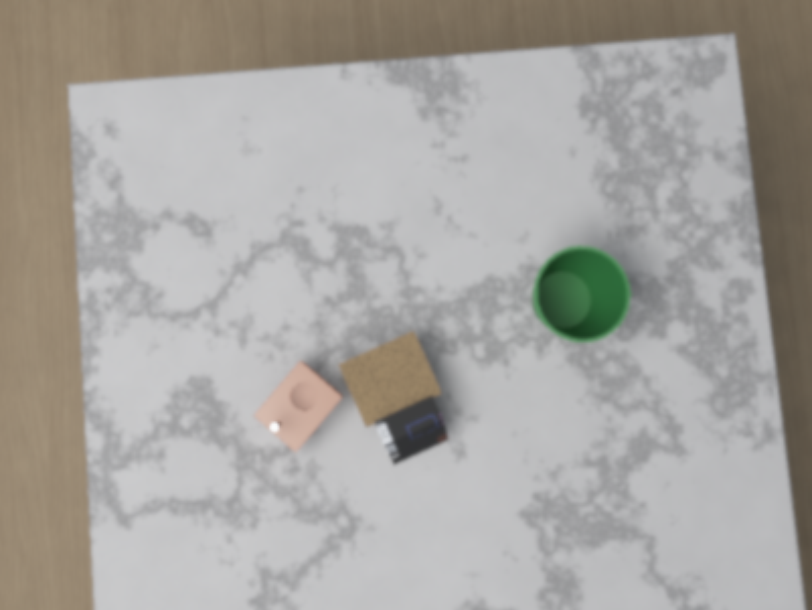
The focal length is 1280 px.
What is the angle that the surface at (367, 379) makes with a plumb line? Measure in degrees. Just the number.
90
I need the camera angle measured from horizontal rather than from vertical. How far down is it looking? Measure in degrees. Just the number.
87
